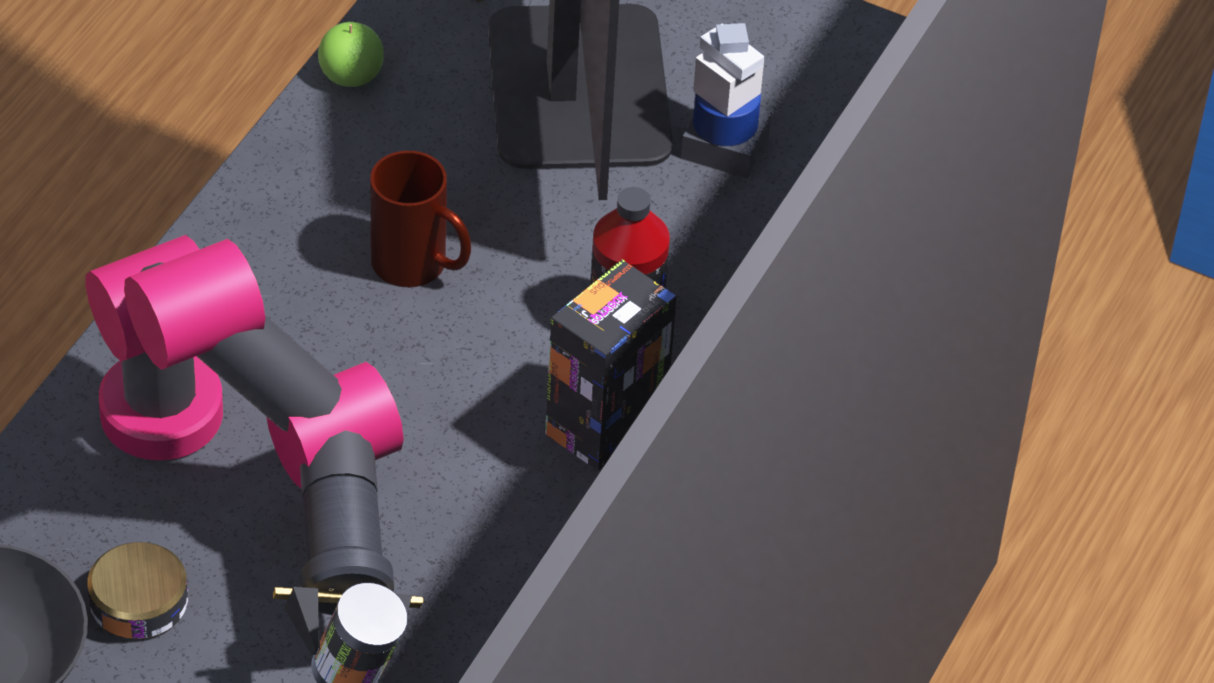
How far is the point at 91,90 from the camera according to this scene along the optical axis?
4.763 meters

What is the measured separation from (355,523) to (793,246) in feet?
1.672

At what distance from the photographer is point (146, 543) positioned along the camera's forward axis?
3.248 metres

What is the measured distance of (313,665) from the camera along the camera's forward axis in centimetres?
312.9

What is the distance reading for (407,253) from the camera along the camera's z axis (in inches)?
136.61

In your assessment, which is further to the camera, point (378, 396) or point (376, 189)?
point (376, 189)

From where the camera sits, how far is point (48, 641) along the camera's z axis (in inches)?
126.21

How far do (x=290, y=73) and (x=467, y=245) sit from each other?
1400mm

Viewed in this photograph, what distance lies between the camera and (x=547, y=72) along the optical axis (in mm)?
3687

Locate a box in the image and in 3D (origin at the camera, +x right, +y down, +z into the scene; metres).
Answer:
[607, 361], at (0.000, 0.017, 3.257)

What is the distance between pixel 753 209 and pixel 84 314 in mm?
1205

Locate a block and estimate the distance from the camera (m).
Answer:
[732, 38], 3.528 m

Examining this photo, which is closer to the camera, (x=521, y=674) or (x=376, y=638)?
(x=521, y=674)

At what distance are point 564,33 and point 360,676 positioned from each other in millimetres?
775

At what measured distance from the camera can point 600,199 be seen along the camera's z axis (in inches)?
135.63

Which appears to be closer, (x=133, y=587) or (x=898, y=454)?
(x=133, y=587)

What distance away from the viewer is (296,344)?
3204 millimetres

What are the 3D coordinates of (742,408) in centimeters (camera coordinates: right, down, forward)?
(10.6, 5.2, 292.1)

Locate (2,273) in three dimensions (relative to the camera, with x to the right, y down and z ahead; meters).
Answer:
(-0.735, -0.083, 4.551)
